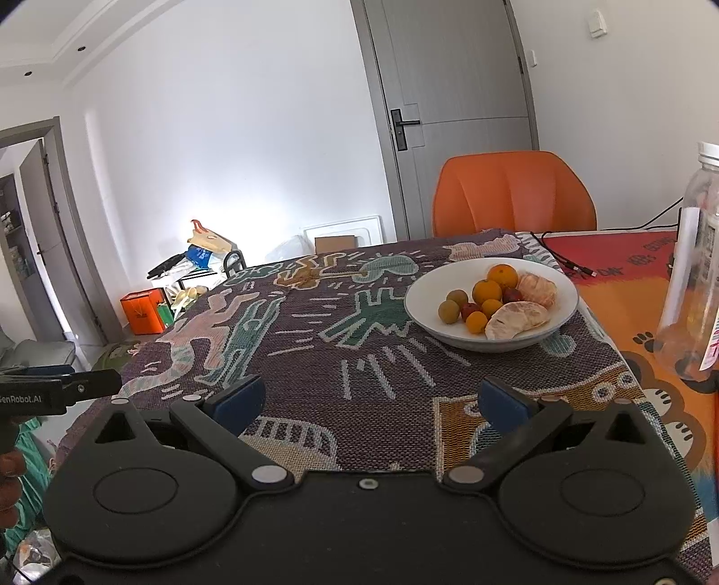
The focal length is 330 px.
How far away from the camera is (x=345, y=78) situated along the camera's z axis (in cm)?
155.4

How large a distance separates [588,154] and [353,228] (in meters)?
1.320

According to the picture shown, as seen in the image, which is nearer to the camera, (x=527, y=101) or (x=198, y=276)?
(x=527, y=101)

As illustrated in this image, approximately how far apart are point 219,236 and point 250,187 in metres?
0.392

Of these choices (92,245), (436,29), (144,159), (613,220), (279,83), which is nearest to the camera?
(613,220)

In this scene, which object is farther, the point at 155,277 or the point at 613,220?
the point at 155,277

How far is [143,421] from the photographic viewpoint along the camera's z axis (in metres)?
0.066

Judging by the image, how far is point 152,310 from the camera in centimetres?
218.8

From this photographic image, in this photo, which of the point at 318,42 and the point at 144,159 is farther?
the point at 144,159

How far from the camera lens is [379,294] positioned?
500 mm

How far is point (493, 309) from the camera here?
0.367 metres

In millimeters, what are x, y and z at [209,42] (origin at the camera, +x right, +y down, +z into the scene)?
(-1004, -1608, 1469)

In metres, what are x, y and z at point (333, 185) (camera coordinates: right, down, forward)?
(-0.202, -0.641, 1.841)

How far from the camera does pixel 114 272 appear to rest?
2222 mm

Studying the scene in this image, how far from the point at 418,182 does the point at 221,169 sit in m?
1.219

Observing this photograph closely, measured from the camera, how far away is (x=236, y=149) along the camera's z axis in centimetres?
179.6

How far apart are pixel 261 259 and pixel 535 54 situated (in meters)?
2.039

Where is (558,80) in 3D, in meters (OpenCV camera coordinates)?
(0.853, -0.976, 1.094)

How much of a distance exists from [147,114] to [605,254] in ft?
8.591

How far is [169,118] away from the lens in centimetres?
171.7

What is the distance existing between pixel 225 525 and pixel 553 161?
1.046 m

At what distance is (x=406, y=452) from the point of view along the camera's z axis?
242mm

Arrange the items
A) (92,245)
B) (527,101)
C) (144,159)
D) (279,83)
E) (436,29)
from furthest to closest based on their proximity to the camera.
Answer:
(92,245) → (144,159) → (279,83) → (527,101) → (436,29)
